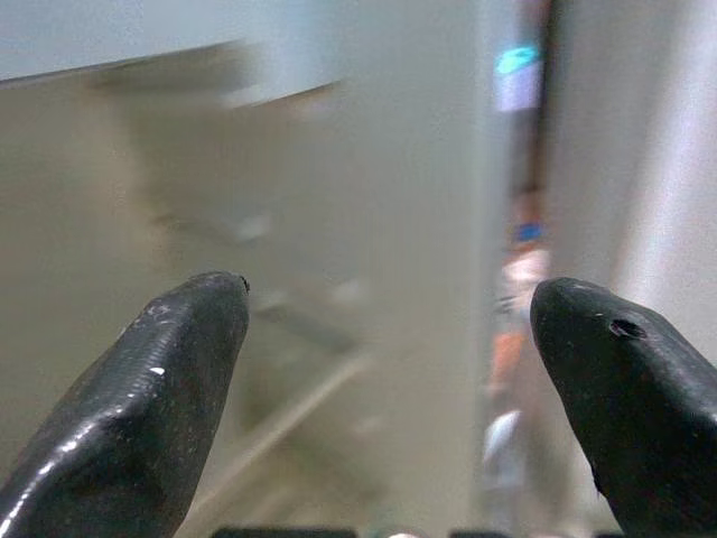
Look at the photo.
From where the picture was taken, the spot at pixel x=294, y=291 is about 30.3 cm away.
From where the picture was taken, the spot at pixel x=561, y=268 is about 18.1 cm away.
From where the picture was taken, the spot at pixel x=582, y=352 is about 8.0 cm away.
From where the picture was taken, the spot at pixel x=553, y=237 is about 17.6 cm away.
From where the picture was taken, the spot at pixel x=457, y=45 is about 16.1 cm away.
From where the picture was taken, the spot at pixel x=326, y=25 is about 18.2 cm away.
The spot at pixel x=635, y=147 lies at roughly 13.9 cm from the camera.
